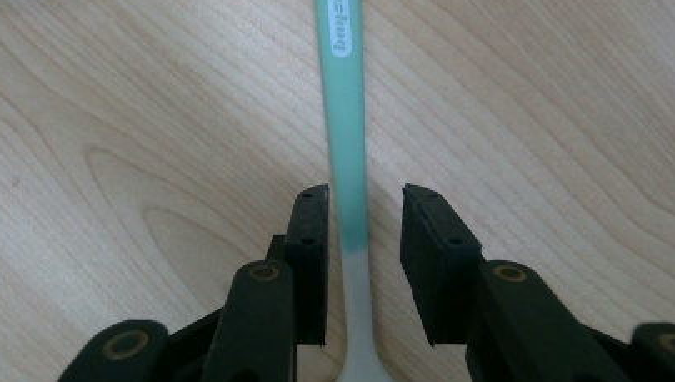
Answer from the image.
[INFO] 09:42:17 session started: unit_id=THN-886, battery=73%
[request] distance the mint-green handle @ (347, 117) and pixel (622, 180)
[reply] ~10.4 cm
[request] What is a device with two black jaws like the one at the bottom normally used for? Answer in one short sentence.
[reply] It is normally used to grip and hold things.
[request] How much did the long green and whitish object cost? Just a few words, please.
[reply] Can't tell from the photo.
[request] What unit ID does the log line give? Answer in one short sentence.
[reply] The unit ID in the log is THN-886.
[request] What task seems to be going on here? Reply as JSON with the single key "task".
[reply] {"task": "lining up to grasp a long, slender green and whitish object"}
